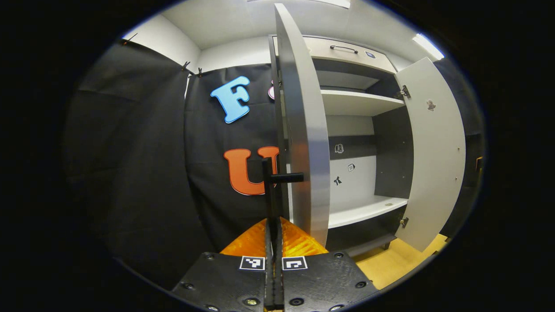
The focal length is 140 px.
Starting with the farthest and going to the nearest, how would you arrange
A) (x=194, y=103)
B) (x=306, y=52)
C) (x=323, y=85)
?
(x=194, y=103) → (x=323, y=85) → (x=306, y=52)

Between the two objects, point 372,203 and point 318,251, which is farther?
point 372,203

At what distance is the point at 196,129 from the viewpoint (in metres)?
0.684

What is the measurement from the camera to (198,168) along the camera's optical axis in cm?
68.5

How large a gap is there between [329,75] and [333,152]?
35.0 centimetres

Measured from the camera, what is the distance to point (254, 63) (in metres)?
0.756

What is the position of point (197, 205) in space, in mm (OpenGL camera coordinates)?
(-461, -322, -682)

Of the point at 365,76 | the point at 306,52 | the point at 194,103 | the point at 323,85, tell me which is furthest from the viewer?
the point at 194,103

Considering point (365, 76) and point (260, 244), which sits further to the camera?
point (365, 76)

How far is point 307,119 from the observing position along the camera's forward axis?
0.360ft

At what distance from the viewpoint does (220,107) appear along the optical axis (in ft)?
2.280

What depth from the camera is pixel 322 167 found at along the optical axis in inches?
4.25

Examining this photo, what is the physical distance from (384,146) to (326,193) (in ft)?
1.880

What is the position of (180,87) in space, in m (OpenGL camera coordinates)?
(-0.580, 0.469, -0.611)

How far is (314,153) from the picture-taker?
110 mm

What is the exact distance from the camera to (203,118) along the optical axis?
0.687 meters

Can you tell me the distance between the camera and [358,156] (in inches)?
21.68

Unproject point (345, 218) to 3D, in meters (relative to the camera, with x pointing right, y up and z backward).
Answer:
(0.197, -0.206, -0.341)

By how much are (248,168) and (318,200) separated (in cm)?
62.6

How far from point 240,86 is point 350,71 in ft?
1.913

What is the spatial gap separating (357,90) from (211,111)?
2.520 ft

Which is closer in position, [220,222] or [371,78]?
[371,78]

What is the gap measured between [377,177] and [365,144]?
0.190m
